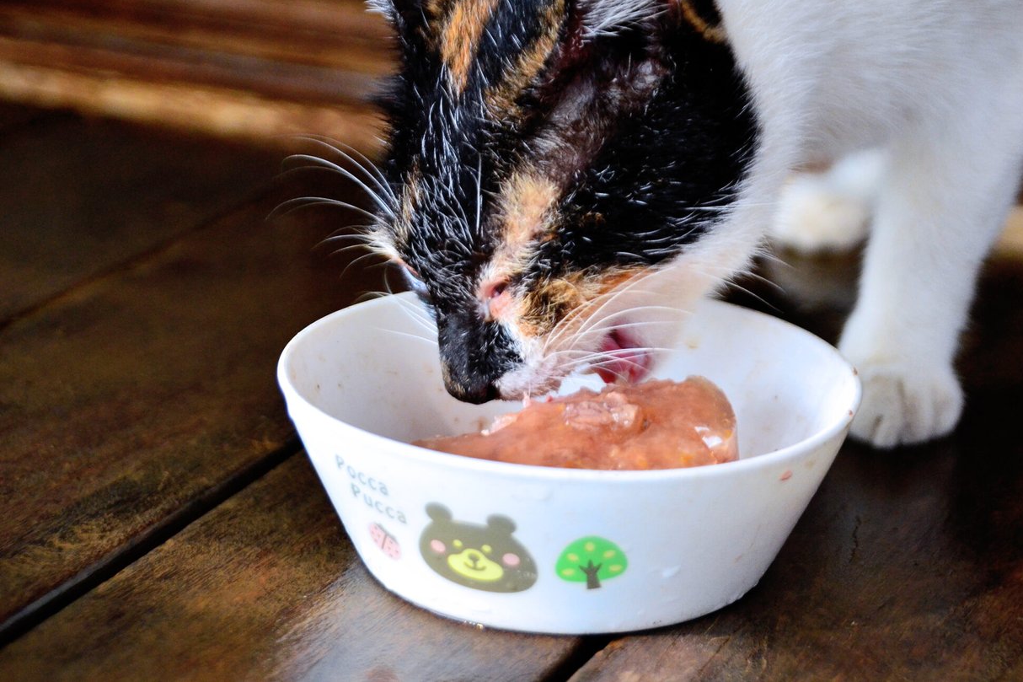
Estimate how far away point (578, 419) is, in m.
0.734
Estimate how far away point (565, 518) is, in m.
0.714
